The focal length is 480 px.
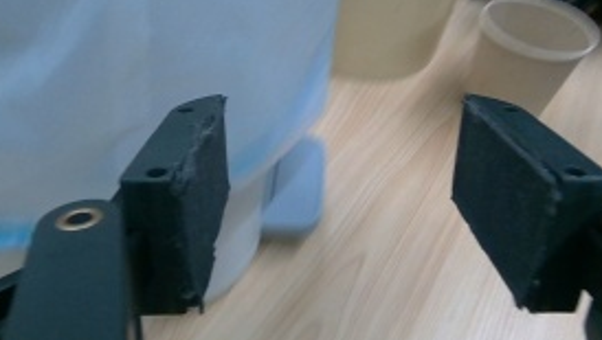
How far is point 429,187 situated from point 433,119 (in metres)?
0.072

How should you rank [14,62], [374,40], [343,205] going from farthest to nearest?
[374,40] > [343,205] > [14,62]

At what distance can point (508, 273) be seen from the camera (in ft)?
0.314

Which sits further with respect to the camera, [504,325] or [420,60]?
[420,60]

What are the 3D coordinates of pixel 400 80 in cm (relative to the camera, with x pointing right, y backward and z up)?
(8.4, -39.5, 7.6)

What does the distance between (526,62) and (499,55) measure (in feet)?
0.056

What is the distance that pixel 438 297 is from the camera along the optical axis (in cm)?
26.6

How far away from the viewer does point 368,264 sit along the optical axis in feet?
0.911

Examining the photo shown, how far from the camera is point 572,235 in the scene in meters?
0.082

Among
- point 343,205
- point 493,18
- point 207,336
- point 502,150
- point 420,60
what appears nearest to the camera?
point 502,150

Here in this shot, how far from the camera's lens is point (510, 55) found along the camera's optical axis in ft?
0.983

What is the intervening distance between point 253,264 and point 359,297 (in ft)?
0.202

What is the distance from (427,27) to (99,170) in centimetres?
29.6

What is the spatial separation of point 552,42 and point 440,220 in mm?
160

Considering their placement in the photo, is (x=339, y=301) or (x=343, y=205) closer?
(x=339, y=301)

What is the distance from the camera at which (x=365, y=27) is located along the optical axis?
34.9cm

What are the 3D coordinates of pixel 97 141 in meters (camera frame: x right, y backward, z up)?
(-0.056, -0.132, 0.008)

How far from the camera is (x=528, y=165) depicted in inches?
3.42

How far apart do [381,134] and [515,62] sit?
0.337 feet

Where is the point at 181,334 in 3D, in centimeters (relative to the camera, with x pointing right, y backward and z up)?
(-6.0, -24.5, -8.3)

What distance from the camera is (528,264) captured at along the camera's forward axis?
88mm

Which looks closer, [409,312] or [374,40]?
[409,312]

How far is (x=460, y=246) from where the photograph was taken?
0.289 metres
